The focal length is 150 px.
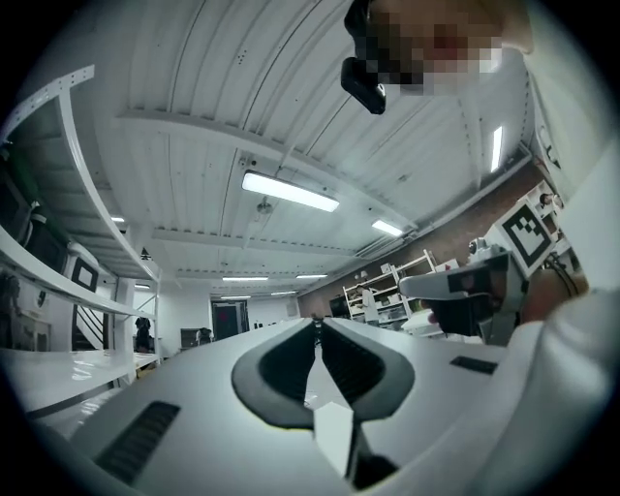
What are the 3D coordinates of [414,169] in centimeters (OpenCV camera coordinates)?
(162.4, -125.2, 189.9)

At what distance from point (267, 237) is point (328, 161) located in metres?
1.884

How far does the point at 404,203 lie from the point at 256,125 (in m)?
2.955

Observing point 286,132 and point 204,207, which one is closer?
point 286,132

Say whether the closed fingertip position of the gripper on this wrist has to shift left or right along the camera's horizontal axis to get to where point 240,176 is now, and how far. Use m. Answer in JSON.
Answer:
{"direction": "left", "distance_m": 0.879}

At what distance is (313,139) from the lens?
4.452 feet

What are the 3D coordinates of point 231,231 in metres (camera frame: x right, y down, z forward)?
(-1.482, -0.289, 2.438)

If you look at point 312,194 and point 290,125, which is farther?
point 312,194

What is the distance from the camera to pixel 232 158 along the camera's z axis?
132.5 cm

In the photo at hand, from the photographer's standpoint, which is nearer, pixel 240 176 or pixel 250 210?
pixel 240 176

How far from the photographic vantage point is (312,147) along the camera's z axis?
4.752 ft

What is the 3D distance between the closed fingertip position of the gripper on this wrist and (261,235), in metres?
2.875

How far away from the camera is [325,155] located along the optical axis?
156.6 cm

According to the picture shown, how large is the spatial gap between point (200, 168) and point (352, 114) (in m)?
1.740

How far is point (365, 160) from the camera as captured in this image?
5.571ft

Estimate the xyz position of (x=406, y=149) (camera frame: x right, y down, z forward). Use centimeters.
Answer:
(127.9, -133.3, 157.3)

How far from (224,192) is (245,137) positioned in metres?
0.892

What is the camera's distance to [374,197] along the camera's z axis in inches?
85.59

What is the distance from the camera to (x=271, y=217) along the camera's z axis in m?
2.366

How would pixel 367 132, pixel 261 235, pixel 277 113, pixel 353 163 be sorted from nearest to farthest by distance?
pixel 277 113 < pixel 367 132 < pixel 353 163 < pixel 261 235

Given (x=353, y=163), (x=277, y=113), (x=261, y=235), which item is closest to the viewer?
(x=277, y=113)

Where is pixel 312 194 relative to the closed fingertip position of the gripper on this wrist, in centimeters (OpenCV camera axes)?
(-1.2, -65.2, 148.7)

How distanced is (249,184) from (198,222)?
1.467 m

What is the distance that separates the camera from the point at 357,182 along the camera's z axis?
2038mm

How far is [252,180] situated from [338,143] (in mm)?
1041

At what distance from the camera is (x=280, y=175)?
1691 millimetres
